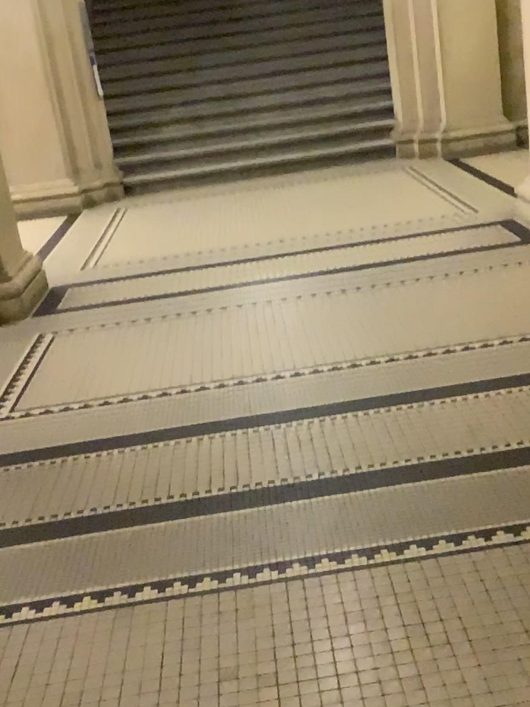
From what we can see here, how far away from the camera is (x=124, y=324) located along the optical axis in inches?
194

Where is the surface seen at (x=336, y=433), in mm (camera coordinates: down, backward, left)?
(275, -3351, -248)

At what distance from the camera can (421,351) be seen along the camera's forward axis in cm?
400

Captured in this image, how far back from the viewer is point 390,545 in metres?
2.63

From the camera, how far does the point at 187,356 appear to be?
436 centimetres

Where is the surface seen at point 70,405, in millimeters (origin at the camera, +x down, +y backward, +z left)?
(211, -3947, 789)

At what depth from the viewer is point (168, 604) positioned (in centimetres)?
253

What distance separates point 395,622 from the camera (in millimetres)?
2298

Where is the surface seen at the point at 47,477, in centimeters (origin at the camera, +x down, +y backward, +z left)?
(42, -335, 74)

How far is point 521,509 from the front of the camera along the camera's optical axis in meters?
2.68

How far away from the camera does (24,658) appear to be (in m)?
2.39

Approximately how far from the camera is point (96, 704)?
2.19 meters
